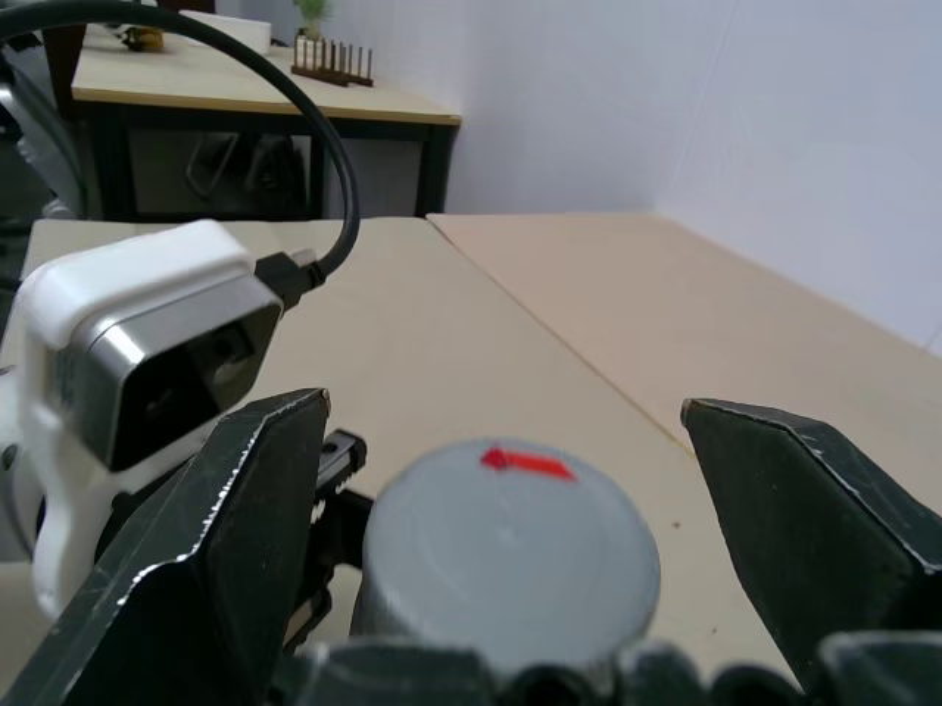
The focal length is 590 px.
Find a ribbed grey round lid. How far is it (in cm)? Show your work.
Pixel: (508, 550)
Endpoints: (369, 518), (656, 596)
Apparent size = sqrt((656 - 369)^2 + (596 - 518)^2) = 297 px
Physical size: about 4.4 cm
Distance from the camera = focal length * physical size / apparent size = 590 * 4.4 / 297 = 8.7 cm
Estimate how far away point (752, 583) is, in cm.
8.1
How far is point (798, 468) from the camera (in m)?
0.072
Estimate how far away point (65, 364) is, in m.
0.113
